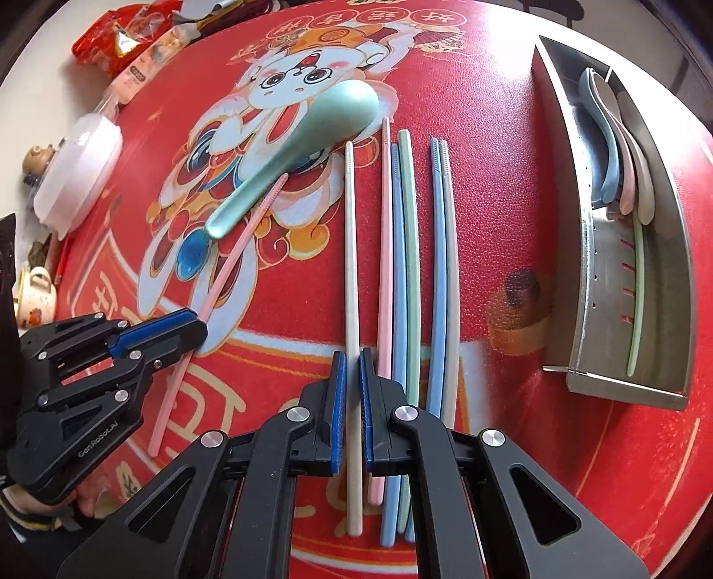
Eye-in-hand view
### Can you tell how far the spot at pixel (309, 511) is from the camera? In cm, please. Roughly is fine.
11cm.

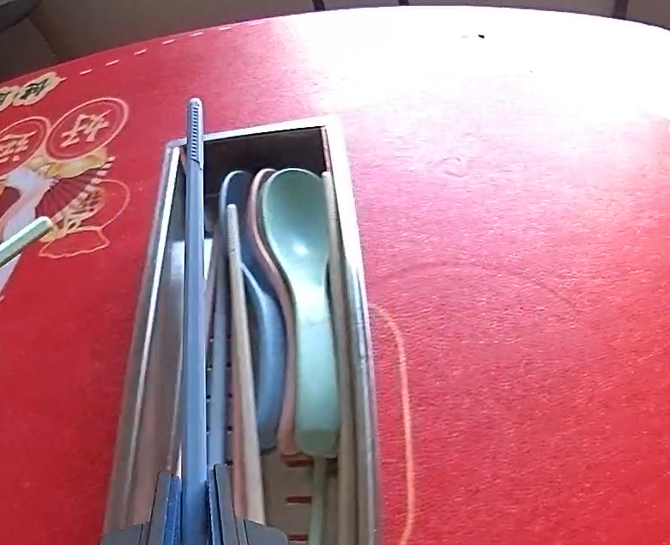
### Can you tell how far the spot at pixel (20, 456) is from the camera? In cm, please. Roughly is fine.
21cm.

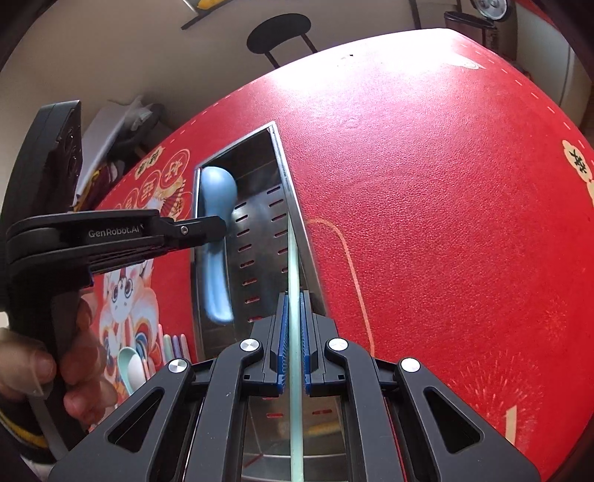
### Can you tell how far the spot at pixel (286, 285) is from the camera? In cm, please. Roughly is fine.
17cm.

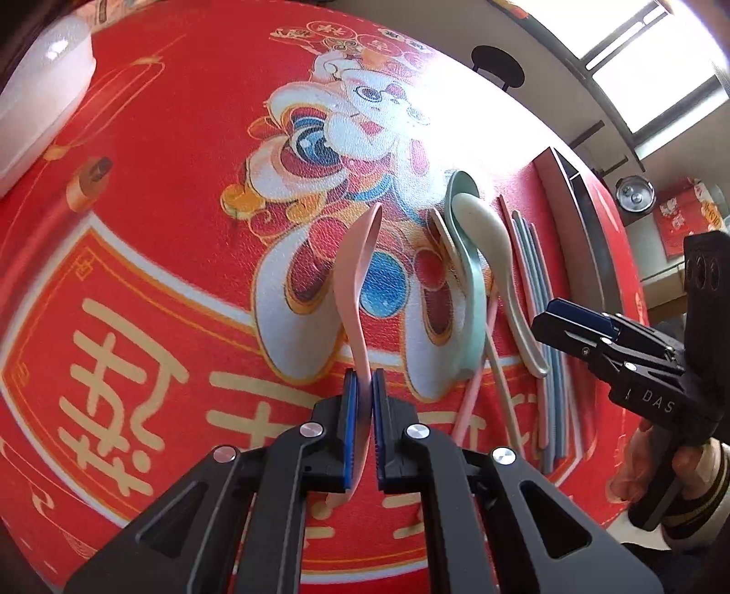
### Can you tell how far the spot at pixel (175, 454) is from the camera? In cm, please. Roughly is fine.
9cm.

